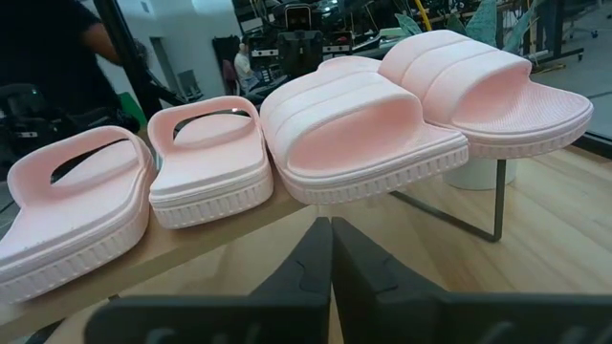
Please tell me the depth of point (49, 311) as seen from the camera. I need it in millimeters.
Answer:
Somewhere near 162 mm.
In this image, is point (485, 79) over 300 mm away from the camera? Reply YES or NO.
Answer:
NO
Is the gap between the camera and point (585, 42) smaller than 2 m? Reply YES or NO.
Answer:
NO
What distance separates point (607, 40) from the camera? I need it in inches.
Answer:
Point (607, 40) sits about 165.1 in away.
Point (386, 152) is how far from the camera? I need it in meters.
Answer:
Roughly 0.171 m from the viewpoint.
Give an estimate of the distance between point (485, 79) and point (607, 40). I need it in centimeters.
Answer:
Straight line: 593.6 cm.
